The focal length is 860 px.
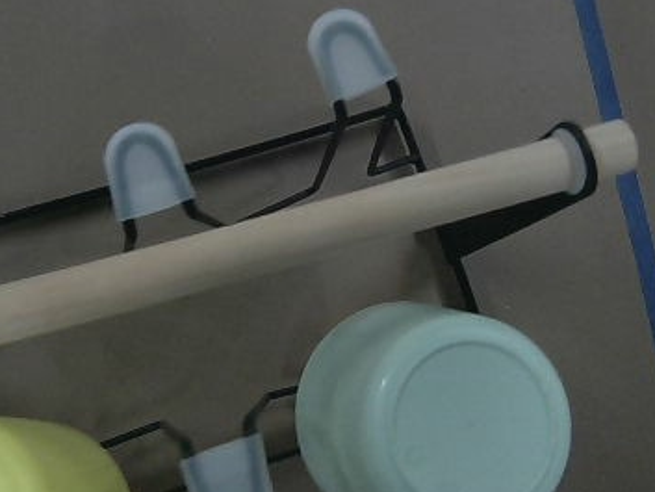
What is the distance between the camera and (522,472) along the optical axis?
228mm

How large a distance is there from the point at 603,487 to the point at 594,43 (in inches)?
8.15

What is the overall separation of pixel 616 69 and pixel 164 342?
0.820 ft

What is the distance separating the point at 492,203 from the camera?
0.717 ft

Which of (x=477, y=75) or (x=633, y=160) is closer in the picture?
(x=633, y=160)

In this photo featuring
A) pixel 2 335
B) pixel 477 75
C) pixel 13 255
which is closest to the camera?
pixel 2 335

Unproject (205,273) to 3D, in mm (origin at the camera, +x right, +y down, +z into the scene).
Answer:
(-30, 7, 208)

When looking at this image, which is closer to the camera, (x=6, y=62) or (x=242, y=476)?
(x=242, y=476)

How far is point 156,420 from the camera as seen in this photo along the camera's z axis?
1.233 feet

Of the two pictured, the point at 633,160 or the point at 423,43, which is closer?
the point at 633,160

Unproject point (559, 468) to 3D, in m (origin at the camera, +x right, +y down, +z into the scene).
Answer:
(0.061, 0.059, 0.232)

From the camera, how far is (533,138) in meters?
0.409

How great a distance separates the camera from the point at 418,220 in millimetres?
215

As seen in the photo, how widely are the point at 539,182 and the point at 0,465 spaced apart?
15.3 centimetres

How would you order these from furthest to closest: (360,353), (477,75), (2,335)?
1. (477,75)
2. (360,353)
3. (2,335)

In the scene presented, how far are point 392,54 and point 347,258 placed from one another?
0.332 feet

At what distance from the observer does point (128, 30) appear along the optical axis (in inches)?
15.78

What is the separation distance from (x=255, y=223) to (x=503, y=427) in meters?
0.085

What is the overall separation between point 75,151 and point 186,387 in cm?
11.9

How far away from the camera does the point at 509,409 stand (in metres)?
0.231

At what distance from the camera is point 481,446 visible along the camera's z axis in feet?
0.749

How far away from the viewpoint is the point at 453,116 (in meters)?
0.408

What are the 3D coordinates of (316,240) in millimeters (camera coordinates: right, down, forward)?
(-3, -1, 211)
